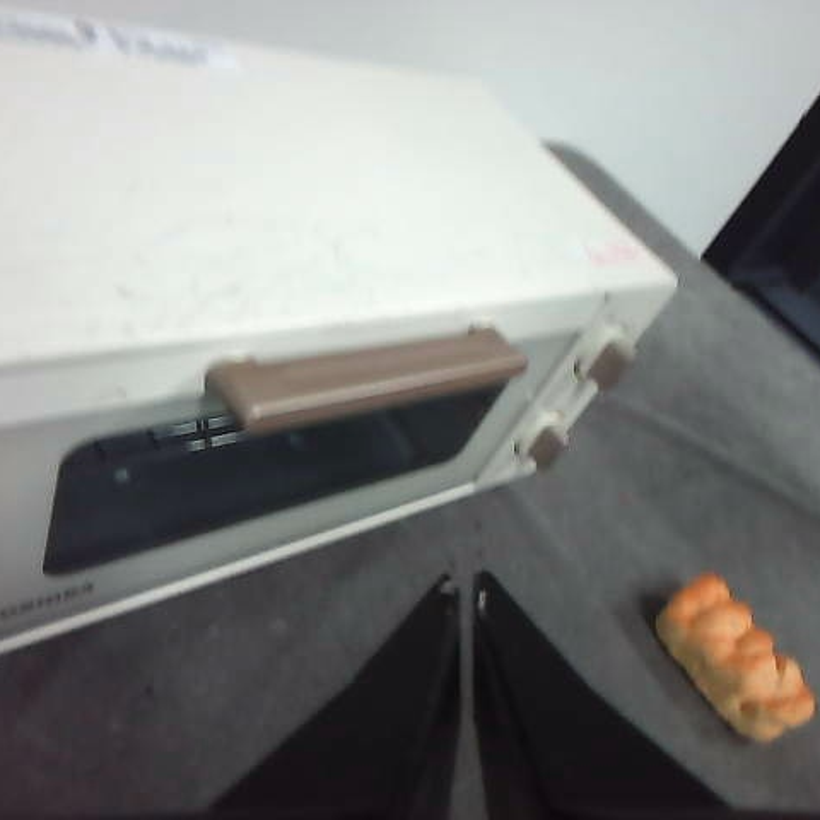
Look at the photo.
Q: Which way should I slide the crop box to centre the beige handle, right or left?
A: left
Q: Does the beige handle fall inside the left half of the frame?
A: yes
